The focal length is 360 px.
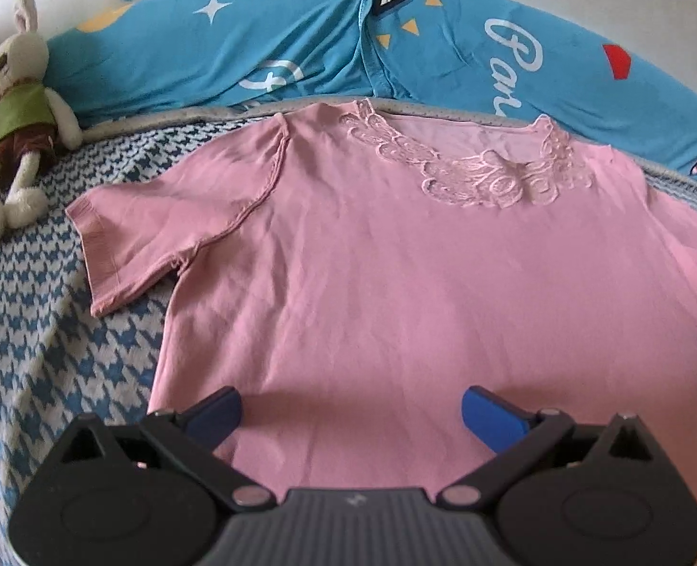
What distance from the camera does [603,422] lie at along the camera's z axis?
0.465ft

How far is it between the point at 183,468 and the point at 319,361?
0.102 meters

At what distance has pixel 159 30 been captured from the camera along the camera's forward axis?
1.025 feet

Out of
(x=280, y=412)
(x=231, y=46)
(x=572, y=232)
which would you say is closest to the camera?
(x=280, y=412)

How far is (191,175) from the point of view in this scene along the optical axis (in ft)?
0.853

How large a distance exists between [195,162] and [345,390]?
0.221 meters

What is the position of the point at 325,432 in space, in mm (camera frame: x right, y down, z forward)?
(-10, 62, 142)

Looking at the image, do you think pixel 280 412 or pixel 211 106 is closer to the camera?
pixel 280 412

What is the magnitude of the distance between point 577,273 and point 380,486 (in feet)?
0.623

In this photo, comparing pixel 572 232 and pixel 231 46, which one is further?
pixel 231 46

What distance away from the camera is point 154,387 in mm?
146

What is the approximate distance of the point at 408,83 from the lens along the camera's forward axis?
36.4 cm

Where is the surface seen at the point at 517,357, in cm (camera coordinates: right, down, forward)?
(8.7, 3.8, 16.9)

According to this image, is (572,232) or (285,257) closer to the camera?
(285,257)

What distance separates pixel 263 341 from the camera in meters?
0.171

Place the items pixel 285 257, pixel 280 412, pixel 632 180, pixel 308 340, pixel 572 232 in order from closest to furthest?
1. pixel 280 412
2. pixel 308 340
3. pixel 285 257
4. pixel 572 232
5. pixel 632 180

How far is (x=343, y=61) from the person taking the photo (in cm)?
35.1

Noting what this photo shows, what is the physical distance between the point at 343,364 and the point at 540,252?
0.517 feet

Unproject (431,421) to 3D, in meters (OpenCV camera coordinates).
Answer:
(0.036, 0.060, 0.146)

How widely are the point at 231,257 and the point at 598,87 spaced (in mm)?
502

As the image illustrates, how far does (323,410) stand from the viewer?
0.149 meters

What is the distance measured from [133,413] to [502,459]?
15.6 cm

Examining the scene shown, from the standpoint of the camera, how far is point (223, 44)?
0.332 metres
